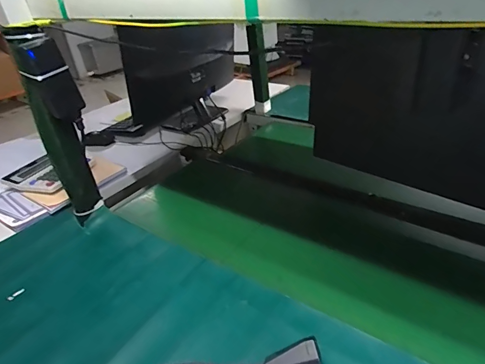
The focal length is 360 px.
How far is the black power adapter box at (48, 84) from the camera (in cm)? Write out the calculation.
Edges: (29, 41), (71, 121)
Actual size ≈ 15.9 cm
Apparent size = √((71 − 29)² + (121 − 41)²) = 90 px
Depth = focal length × actual size ÷ apparent size = 360 × 15.9 ÷ 90 = 63.6 cm
